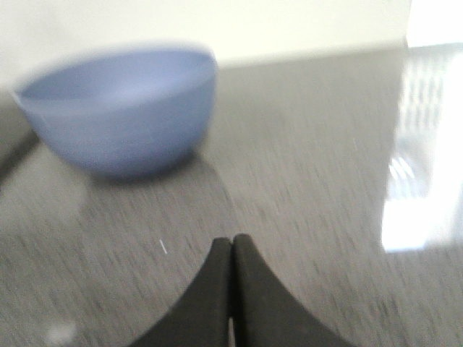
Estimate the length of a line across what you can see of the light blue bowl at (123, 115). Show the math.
Physical size ≈ 12.2 cm
Edge pixels: (34, 128), (212, 101)
Apparent size = √((212 − 34)² + (128 − 101)²) = 180 px
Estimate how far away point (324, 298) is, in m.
0.170
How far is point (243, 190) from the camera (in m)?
0.255
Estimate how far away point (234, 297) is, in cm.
9.3
